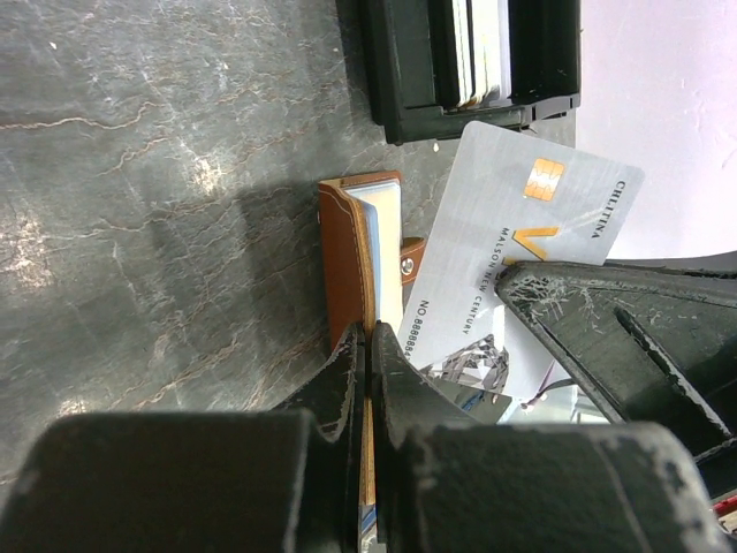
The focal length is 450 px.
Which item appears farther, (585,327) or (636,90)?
(636,90)

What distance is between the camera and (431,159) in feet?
1.01

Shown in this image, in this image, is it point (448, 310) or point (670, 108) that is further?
point (670, 108)

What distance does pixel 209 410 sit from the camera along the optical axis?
6.90 inches

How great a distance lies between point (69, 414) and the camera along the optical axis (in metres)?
0.13

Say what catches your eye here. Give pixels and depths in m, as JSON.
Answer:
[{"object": "black tray", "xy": [397, 69], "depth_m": 0.208}]

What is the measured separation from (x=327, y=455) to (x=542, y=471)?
2.0 cm

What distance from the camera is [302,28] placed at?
20.0cm

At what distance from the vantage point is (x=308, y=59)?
0.20m

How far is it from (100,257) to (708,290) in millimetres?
181

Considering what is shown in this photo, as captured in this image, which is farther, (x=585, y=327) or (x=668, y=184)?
(x=668, y=184)

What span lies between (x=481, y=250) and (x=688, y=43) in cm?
67.4

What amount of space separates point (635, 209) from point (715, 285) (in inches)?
25.22

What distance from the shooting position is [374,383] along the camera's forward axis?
0.10 metres

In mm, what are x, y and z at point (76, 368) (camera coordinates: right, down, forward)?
(-90, 27, 134)

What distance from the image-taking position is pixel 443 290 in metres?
0.14

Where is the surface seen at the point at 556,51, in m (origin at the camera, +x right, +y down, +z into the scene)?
(0.128, -0.160, 0.315)

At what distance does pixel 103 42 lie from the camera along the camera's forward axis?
5.27 inches
